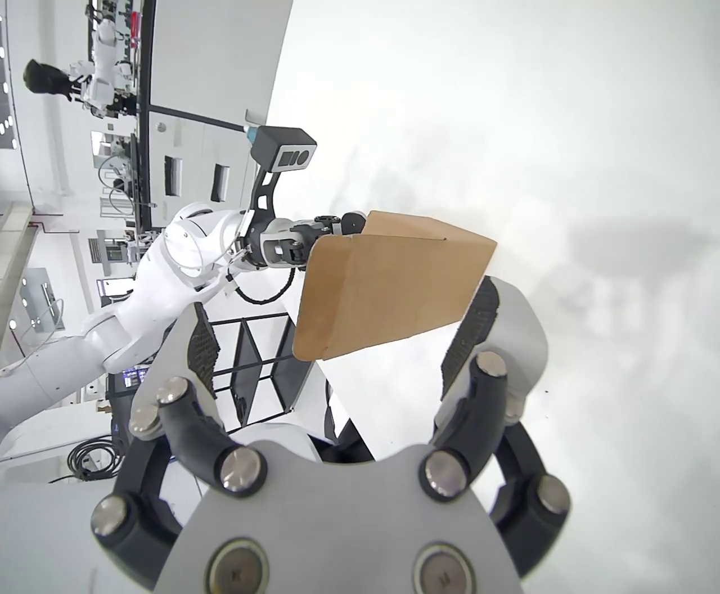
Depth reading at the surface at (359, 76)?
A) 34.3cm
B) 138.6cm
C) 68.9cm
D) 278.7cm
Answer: A
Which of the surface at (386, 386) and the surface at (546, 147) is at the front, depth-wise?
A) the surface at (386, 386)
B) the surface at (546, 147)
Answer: B
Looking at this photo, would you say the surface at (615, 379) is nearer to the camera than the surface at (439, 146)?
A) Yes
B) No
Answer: A
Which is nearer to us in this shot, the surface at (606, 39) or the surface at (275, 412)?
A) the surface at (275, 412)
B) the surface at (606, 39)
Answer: B
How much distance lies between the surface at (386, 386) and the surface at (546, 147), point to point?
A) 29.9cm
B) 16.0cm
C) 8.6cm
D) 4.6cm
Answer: A
